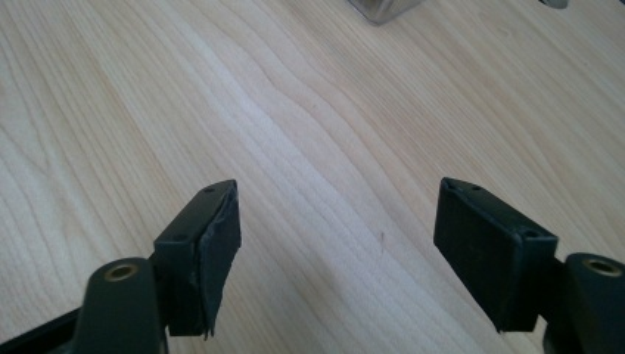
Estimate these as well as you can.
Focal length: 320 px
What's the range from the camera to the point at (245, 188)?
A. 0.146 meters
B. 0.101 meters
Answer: A
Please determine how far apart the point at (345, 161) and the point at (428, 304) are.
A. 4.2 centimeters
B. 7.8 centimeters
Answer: B
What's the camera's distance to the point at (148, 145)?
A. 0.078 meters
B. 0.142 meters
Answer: B
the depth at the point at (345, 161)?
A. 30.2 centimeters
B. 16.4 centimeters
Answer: B
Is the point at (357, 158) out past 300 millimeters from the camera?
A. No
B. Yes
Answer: A
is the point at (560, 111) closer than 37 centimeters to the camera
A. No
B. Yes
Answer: B
